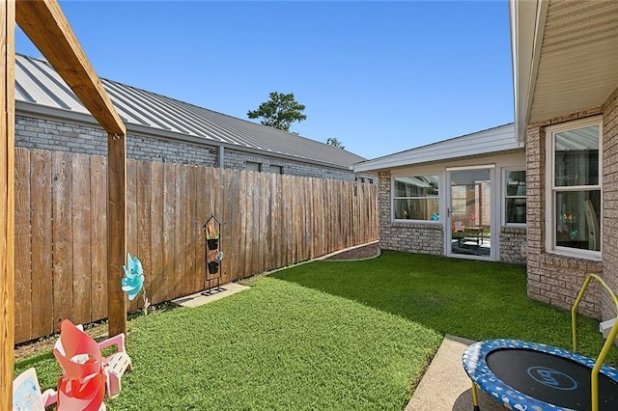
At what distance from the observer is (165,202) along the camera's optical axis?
15.8ft

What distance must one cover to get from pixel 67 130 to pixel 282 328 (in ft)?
17.3

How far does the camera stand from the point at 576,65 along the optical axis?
2.84 metres

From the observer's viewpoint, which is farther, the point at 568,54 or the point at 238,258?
the point at 238,258

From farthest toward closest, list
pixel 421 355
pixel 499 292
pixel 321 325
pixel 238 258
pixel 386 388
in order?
pixel 238 258 > pixel 499 292 > pixel 321 325 > pixel 421 355 > pixel 386 388

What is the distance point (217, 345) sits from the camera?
3.35 m

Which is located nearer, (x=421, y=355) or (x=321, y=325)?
(x=421, y=355)

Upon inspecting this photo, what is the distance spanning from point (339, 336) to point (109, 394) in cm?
222

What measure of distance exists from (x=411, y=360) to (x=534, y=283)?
3.20 meters

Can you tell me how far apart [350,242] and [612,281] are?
22.8ft

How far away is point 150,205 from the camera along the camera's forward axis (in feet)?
15.1

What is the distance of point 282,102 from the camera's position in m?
33.6

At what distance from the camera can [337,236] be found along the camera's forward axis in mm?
9469

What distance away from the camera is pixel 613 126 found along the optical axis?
3598 mm

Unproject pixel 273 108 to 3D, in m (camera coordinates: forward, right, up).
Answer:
(33.50, -3.84, 10.59)

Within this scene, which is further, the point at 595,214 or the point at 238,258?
the point at 238,258

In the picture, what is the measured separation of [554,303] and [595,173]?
1.95 metres

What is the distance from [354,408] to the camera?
234cm

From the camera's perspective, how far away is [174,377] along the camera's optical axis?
2.76 meters

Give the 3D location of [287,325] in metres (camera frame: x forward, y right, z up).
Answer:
(3.85, -0.27, -1.51)

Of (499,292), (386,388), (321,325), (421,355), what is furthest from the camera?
(499,292)

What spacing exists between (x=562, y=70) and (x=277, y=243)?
5.72 m

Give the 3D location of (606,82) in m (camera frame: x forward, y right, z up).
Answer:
(3.29, 3.19, 1.32)
